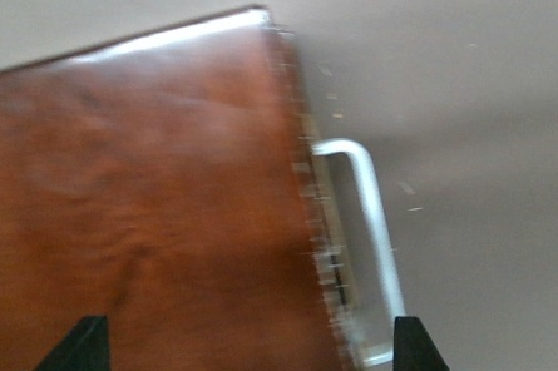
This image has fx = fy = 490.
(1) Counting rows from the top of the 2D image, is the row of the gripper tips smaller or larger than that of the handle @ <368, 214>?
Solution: Larger
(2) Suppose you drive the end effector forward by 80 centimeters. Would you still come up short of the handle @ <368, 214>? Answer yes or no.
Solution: No
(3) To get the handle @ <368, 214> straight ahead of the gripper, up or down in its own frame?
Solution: Down
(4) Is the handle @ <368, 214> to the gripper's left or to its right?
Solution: right
